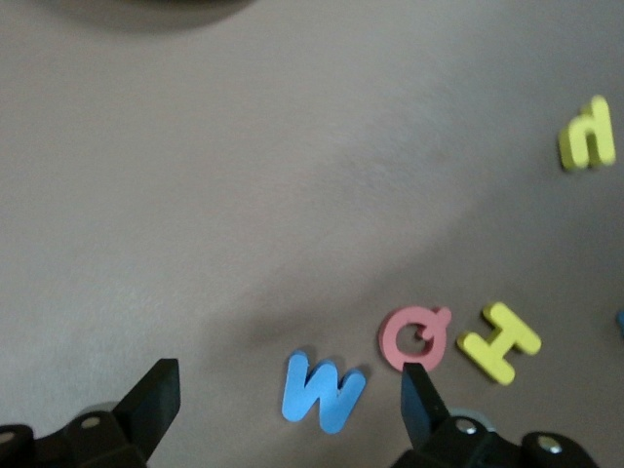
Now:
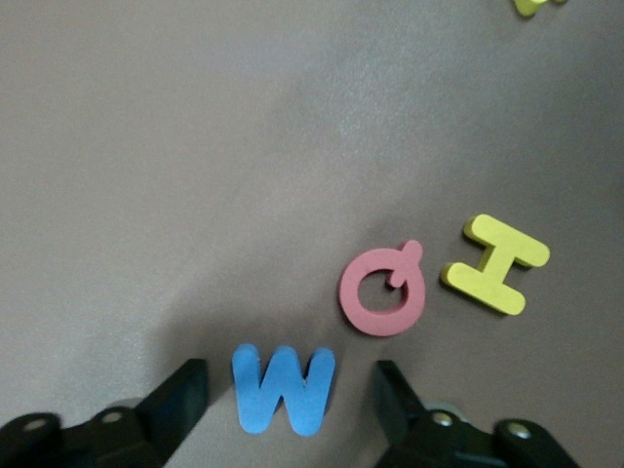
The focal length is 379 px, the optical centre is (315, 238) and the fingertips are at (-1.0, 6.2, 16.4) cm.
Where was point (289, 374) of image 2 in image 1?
[328, 383]
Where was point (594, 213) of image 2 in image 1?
[579, 325]
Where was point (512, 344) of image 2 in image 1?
[496, 405]
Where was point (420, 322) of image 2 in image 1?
[434, 369]
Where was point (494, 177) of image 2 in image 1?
[514, 279]
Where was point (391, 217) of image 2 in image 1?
[433, 287]
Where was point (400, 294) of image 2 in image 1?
[424, 345]
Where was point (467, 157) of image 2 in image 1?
[498, 258]
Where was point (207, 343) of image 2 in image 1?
[270, 344]
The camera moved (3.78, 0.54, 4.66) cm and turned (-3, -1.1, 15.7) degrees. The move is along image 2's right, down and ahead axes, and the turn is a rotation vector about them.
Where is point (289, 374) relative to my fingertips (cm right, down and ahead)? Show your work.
In image 1: (328, 383)
Lens distortion: small
With the camera's turn undone = (328, 383) rotated by (3, 1.1, -15.7) degrees = (370, 351)
Disparity in x = 370 − 289 = 81 px
Pixels from centre = 370 − 315 = 55 px
Depth = (focal length × move right − pixels from centre × move ahead) / disparity = (379 × 3.78 − 55 × 4.66) / 81 = (1432.62 − 256.3) / 81 = 1176.32 / 81 = 14.5 cm
Right of the camera = (x − centre x) × depth / focal length = (289 − 315) × 14.5 / 379 = -1.0 cm
Down from the camera = (y − centre y) × depth / focal length = (374 − 238) × 14.5 / 379 = 5.2 cm
Offset = (right, down, depth) − fingertips = (-1.0, 5.2, 14.5) − (-1.0, 6.2, 16.4) = (0.0, -1.0, -1.9) cm
If I closed now, would that point be between the fingertips? maybe
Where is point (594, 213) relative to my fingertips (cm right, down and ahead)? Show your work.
In image 1: (579, 325)
Lens distortion: small
With the camera's turn undone = (579, 325) rotated by (3, 1.1, -15.7) degrees = (600, 230)
Disparity in y = 230 − 213 = 17 px
Pixels from centre = 230 − 238 = -8 px
Depth = (focal length × move down − pixels from centre × move ahead) / disparity = (379 × 0.54 − (-8) × 4.66) / 17 = (204.66 − (-37.28)) / 17 = 241.94 / 17 = 14.2 cm
Right of the camera ≈ 10.6 cm
Down from the camera ≈ -1.0 cm
Offset = (right, down, depth) − fingertips = (10.6, -1.0, 14.2) − (-1.0, 6.2, 16.4) = (11.6, -7.2, -2.2) cm
If I closed now, would that point be between the fingertips? no
